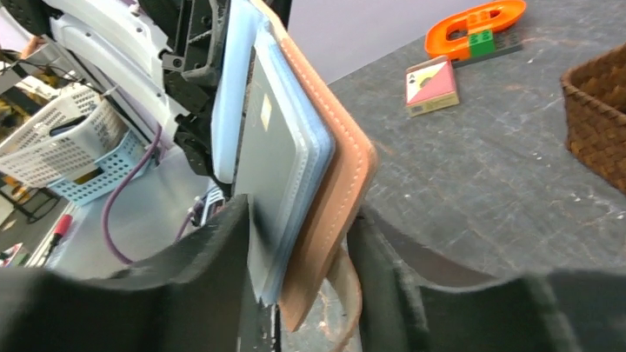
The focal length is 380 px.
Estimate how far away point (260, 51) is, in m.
0.126
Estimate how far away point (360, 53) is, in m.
0.778
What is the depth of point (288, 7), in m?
0.270
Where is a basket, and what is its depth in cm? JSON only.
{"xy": [33, 156], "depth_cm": 74.0}
